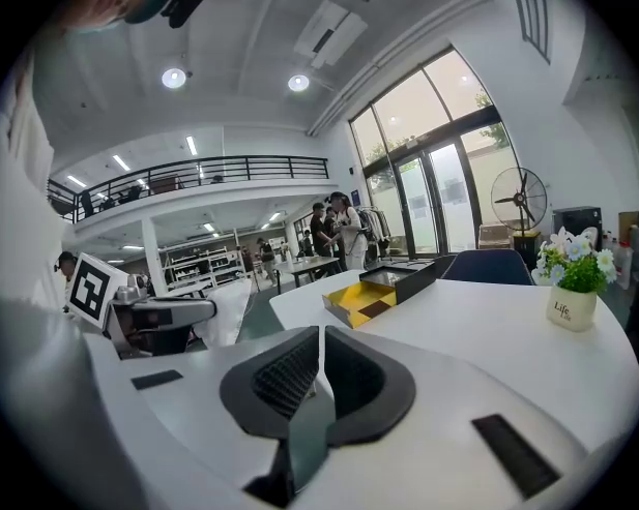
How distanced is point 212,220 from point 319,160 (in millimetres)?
4199

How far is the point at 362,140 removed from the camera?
3.90 m

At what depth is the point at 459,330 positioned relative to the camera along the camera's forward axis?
10.15 inches

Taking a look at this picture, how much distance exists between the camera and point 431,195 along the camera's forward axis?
278.1 centimetres

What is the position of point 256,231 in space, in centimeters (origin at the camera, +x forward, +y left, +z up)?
(654.0, 275.5, 102.8)

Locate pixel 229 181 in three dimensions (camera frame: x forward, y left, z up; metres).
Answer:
(3.673, 2.441, 1.964)

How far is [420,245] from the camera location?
3.32 m

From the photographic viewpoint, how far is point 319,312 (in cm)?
54.6

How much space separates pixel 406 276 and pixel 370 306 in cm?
16.6

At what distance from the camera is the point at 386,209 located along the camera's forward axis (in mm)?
3896

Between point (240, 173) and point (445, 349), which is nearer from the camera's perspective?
point (445, 349)

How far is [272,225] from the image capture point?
6665mm

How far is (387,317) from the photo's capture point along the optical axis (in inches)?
16.21

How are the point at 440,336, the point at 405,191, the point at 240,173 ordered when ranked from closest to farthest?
1. the point at 440,336
2. the point at 405,191
3. the point at 240,173

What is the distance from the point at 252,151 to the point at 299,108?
2524 mm

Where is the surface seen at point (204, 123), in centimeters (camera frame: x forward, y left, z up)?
(320.6, 347.9, 389.0)

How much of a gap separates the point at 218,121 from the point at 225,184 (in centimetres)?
241.5

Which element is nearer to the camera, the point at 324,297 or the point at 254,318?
the point at 324,297

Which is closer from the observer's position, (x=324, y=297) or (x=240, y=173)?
(x=324, y=297)

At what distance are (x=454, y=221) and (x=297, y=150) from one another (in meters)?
4.92

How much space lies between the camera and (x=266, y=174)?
3.99 m

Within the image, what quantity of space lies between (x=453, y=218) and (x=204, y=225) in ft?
22.25

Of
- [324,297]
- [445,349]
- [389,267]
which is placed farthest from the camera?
[389,267]
